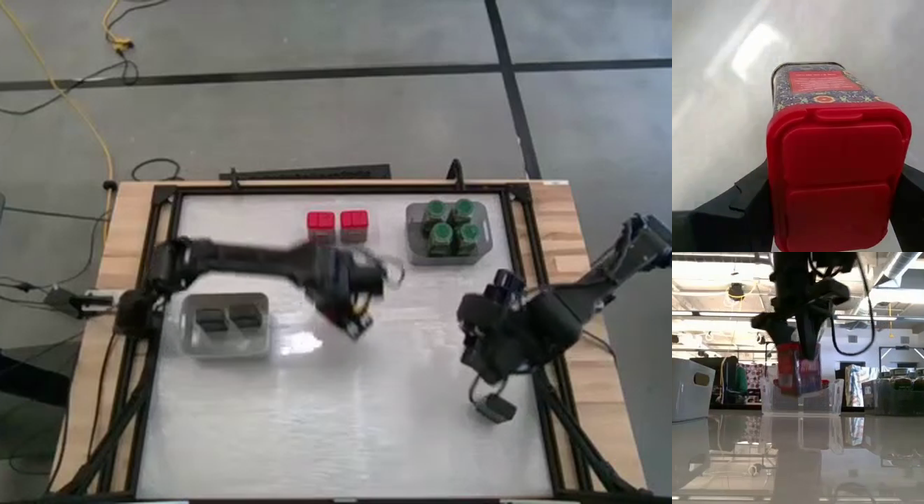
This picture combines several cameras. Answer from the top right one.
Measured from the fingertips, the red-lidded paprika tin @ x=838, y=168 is 37 millimeters away.
